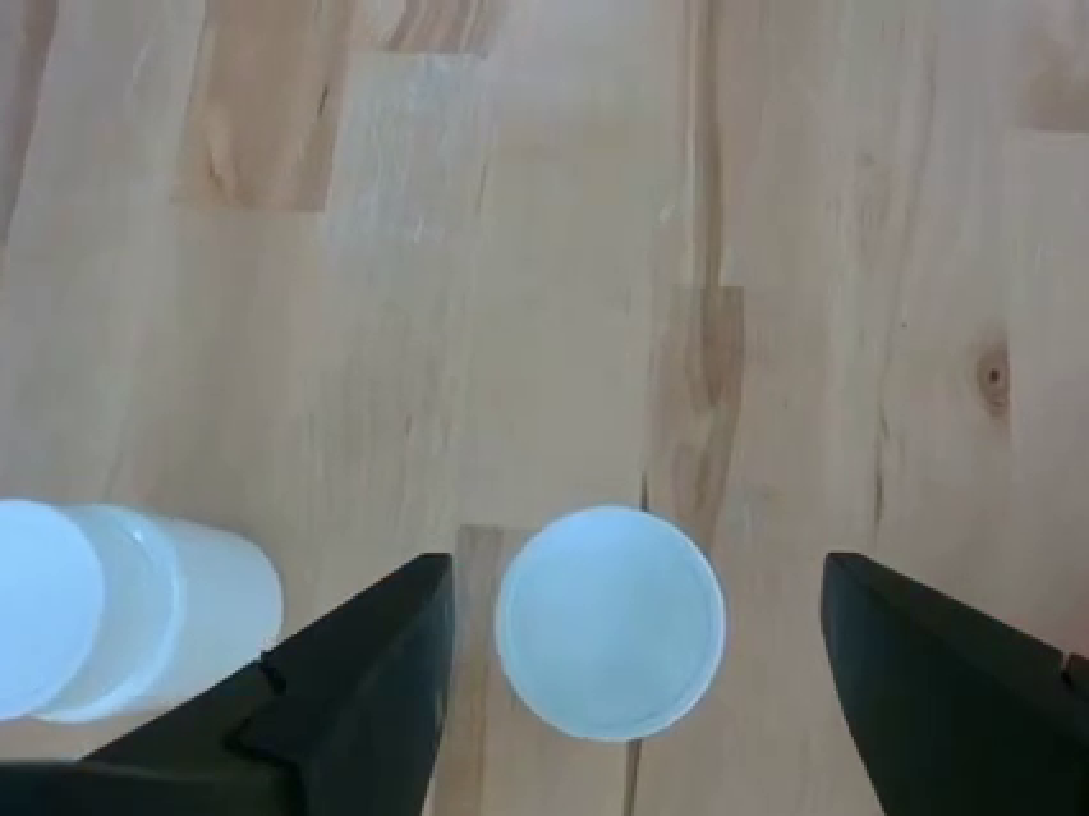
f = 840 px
Planning a pinch grasp: is the upright pill bottle narrower than the 0.069 meters finger gap? yes
